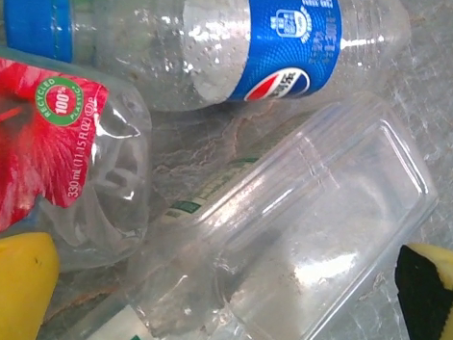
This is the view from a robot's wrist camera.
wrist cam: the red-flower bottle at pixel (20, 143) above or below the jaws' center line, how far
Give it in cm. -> 2.8 centimetres up
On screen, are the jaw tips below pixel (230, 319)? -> no
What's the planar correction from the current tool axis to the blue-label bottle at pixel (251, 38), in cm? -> 0.9 centimetres right; 4.4 centimetres up
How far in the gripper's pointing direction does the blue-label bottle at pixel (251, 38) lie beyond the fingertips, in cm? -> ~5.5 centimetres
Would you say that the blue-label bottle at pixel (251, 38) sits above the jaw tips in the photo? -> yes
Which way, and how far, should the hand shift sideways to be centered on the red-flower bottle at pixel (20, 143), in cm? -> 4.9 centimetres left
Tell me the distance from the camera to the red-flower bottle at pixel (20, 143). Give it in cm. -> ~9.2 centimetres
